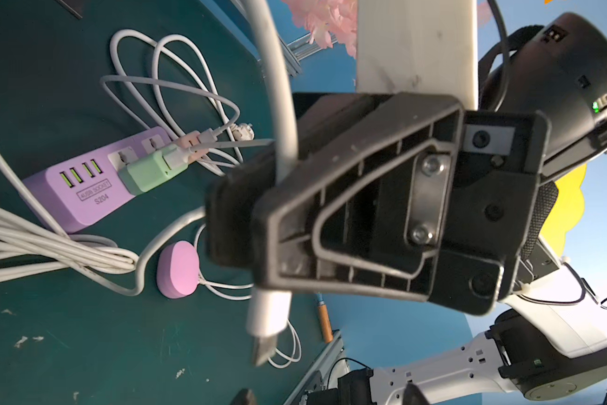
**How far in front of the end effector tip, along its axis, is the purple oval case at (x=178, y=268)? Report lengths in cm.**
Estimated 20.9 centimetres.

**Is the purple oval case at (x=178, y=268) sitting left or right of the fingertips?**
For the purple oval case at (x=178, y=268), it's left.

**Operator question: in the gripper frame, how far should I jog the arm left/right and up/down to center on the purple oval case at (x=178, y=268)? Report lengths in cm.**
You'd move 16.0 centimetres left and 11.0 centimetres down.

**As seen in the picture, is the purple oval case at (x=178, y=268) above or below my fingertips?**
In the picture, the purple oval case at (x=178, y=268) is above the fingertips.

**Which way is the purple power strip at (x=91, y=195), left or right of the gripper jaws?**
Left, I think.

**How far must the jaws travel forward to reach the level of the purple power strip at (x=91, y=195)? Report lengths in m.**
Around 0.172 metres forward.

